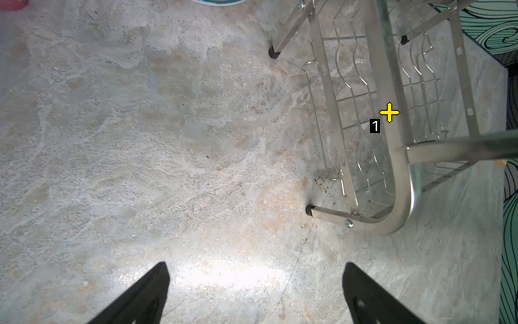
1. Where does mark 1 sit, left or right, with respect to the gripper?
My answer: right.
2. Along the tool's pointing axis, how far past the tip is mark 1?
Approx. 0.074 m.
